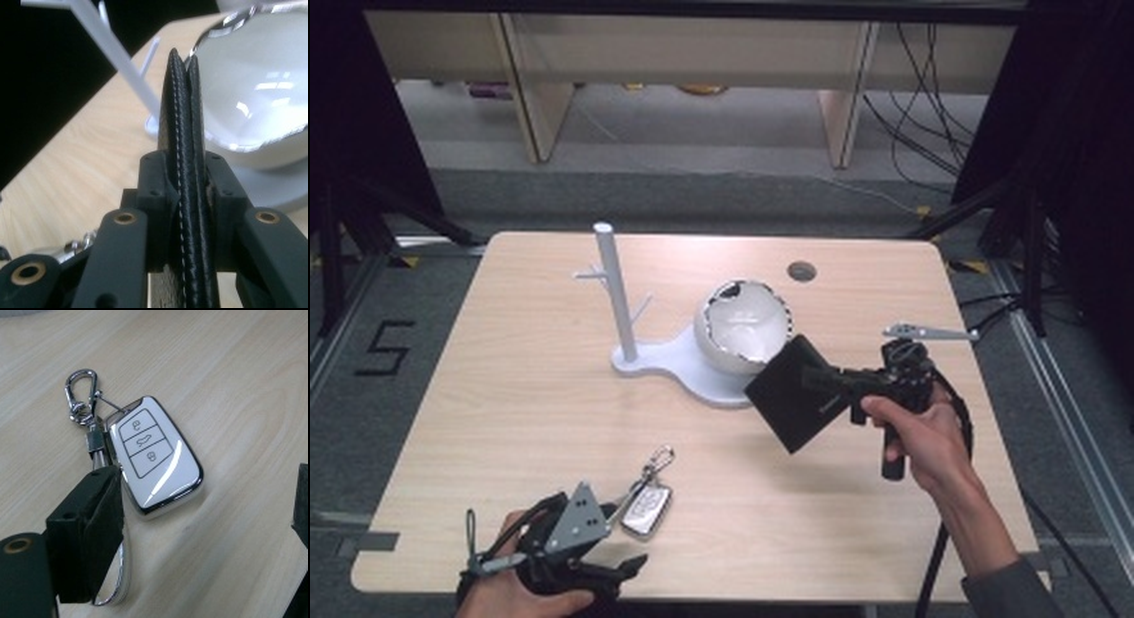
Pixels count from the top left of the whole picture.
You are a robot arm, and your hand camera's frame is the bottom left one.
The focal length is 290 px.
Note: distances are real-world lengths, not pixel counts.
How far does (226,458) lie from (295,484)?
4.0cm

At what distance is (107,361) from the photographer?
0.206 m

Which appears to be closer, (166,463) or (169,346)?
(166,463)

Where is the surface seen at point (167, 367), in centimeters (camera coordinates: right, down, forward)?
(1.0, -6.6, 19.7)

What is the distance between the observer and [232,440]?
0.164 m

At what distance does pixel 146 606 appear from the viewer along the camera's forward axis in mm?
130

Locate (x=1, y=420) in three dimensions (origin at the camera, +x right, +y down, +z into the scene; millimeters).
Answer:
(-95, -27, 192)

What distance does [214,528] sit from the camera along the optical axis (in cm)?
14.2

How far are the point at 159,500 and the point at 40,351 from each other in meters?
0.152

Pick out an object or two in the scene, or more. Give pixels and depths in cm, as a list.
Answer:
- fob (154, 456): 15.1 cm

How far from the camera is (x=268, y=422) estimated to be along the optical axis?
6.56 inches

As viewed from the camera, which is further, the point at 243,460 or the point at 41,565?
the point at 243,460

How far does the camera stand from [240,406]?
0.573 feet

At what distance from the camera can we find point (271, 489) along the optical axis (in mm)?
147

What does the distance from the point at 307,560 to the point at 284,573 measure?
13 millimetres

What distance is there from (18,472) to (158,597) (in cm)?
10.5

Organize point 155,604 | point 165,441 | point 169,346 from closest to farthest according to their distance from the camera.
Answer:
1. point 155,604
2. point 165,441
3. point 169,346

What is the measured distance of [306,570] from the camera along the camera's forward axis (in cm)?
12.8
